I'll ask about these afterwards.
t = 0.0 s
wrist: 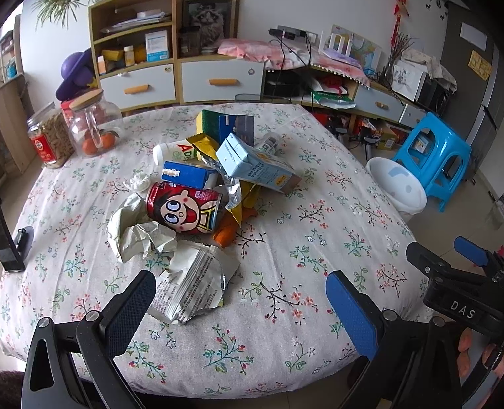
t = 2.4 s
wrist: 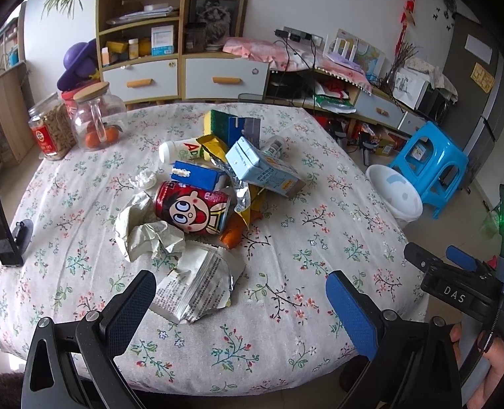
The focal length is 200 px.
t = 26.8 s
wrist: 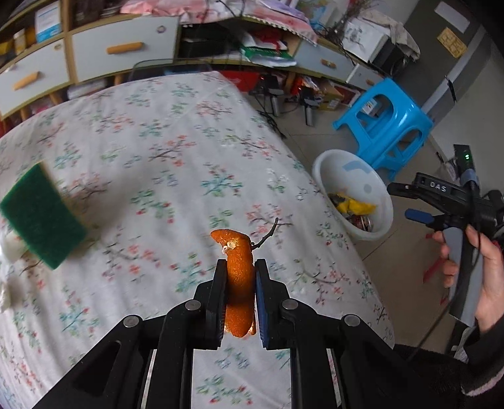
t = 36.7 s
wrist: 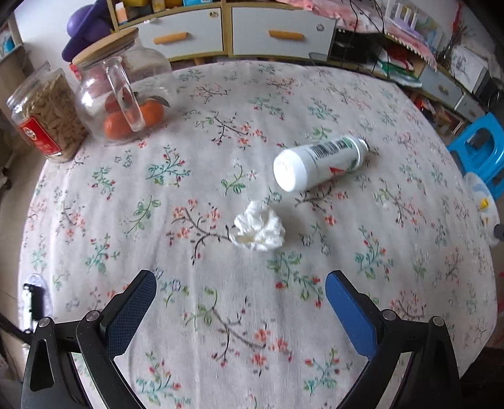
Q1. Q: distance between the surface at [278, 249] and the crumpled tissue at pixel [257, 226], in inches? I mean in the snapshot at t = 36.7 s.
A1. Approximately 1.0 inches.

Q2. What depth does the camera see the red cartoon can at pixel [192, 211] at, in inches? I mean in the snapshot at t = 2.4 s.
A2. The depth is 8.0 inches.

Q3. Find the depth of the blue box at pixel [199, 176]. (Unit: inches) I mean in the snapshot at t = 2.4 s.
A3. Maybe 8.3 inches.

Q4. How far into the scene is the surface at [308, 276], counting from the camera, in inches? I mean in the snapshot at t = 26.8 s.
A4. It's roughly 7.7 inches from the lens.

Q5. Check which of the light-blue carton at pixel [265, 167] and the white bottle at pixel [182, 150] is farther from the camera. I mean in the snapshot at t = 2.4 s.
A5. Probably the white bottle.

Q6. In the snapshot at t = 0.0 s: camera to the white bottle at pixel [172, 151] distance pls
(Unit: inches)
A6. 11.0 inches.

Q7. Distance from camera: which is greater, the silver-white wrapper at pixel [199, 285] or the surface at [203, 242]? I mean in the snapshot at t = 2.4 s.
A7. The surface at [203, 242] is more distant.

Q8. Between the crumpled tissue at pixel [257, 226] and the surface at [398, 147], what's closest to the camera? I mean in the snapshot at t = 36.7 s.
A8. The nearer one is the crumpled tissue at pixel [257, 226].

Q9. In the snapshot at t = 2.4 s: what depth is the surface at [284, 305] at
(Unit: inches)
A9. 7.5 inches from the camera.

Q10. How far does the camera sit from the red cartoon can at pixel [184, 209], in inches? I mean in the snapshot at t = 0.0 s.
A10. 7.9 inches from the camera.

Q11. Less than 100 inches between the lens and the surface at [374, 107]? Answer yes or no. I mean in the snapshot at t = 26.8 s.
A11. Yes.

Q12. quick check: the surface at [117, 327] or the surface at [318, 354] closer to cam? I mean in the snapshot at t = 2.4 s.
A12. Looks like the surface at [117, 327].

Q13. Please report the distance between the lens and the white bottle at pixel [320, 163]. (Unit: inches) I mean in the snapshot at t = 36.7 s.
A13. That's 5.8 inches.

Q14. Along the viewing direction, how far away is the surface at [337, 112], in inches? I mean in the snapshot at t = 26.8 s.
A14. Roughly 44.0 inches from the viewpoint.

